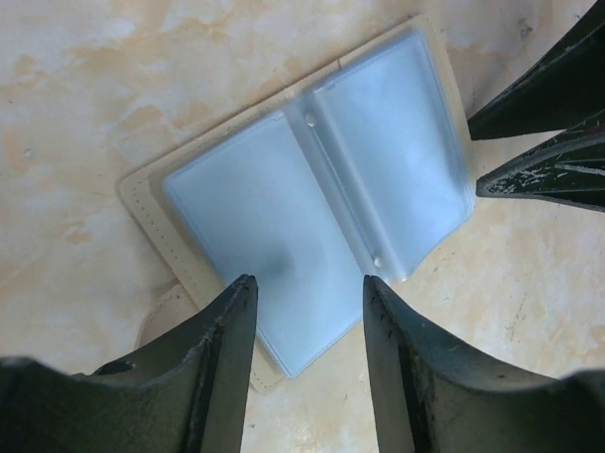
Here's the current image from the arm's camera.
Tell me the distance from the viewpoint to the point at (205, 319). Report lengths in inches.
4
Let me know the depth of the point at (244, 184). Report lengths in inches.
7
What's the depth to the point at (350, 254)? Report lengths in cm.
19
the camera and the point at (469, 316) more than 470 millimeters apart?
No.
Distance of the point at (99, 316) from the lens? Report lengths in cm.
15
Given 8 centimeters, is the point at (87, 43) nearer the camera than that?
No.
